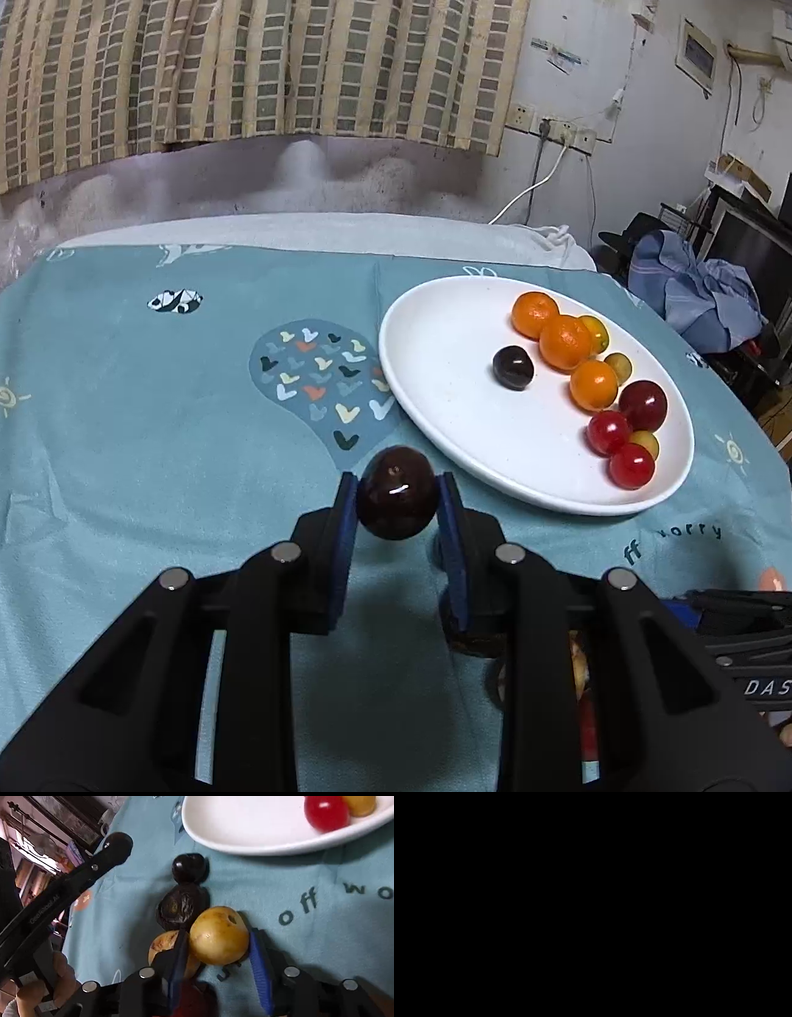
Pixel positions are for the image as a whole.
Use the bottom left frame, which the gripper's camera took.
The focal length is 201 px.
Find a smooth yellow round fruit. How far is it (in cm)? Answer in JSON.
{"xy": [219, 935], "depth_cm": 10.8}
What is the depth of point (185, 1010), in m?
0.097
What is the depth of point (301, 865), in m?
0.121
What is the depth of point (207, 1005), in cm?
10.9
